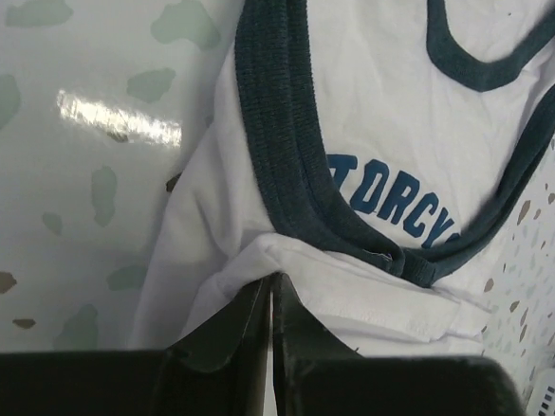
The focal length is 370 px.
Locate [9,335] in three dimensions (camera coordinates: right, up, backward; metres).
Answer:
(-0.077, -0.037, -0.107)

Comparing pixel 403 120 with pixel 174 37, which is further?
pixel 403 120

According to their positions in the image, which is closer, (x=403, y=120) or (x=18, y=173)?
(x=18, y=173)

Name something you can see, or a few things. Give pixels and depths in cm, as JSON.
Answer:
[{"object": "hem", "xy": [361, 301], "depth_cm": 17.4}]

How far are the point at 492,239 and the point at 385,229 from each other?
0.427 ft

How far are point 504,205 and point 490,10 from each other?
127 millimetres

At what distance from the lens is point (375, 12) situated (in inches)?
5.95

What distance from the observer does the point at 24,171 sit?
10.1 centimetres

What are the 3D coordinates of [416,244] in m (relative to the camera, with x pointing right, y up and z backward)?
(0.079, -0.021, -0.207)

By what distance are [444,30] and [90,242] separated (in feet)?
0.587

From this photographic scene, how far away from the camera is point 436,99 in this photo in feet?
0.615

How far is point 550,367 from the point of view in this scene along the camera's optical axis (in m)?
0.468

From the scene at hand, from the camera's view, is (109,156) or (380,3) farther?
(380,3)

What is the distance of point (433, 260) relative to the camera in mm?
217

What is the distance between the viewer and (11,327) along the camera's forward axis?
0.107 m

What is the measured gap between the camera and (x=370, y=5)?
149 millimetres

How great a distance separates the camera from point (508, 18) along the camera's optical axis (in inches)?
8.40

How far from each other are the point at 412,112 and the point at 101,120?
136 millimetres
